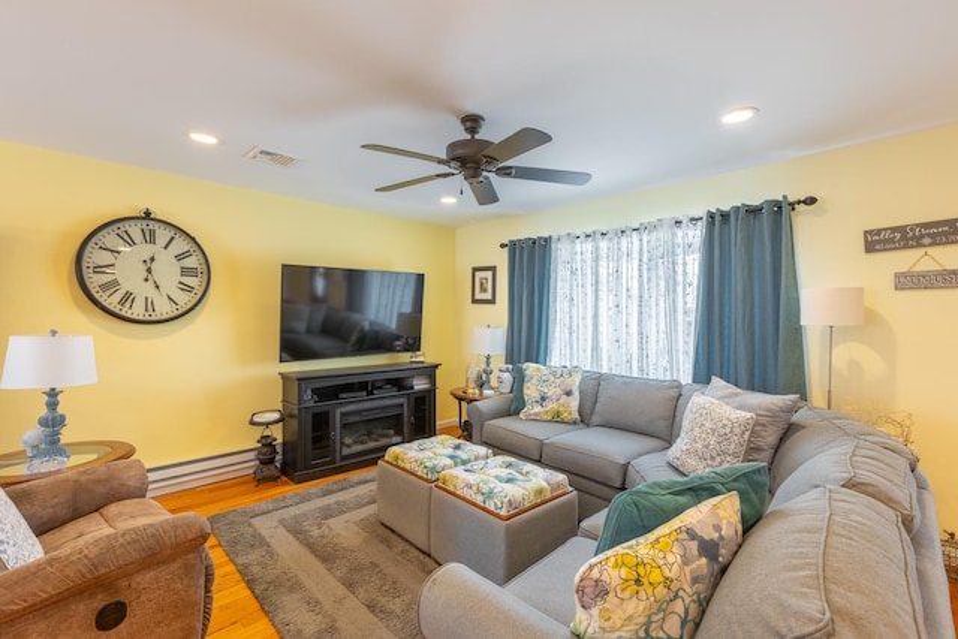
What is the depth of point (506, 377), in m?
4.297
